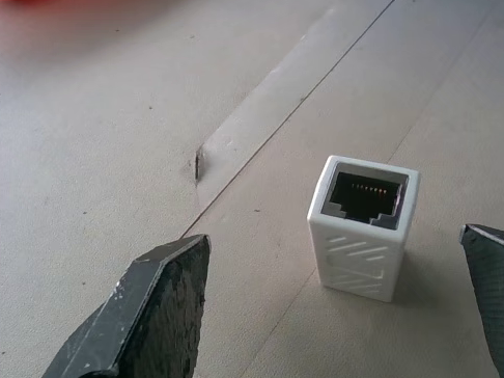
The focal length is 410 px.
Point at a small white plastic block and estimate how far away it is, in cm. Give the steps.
Position in the image: (364, 228)
Opposite edges: (307, 214), (407, 238)
Size in pixels = sqrt((407 - 307)^2 + (238 - 214)^2) = 103 px
True size ≈ 2.3 cm
Depth = focal length * true size / size in pixels = 410 * 2.3 / 103 = 9.2 cm
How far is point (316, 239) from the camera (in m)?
0.100
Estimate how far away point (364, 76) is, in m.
0.166
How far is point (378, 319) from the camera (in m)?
0.111
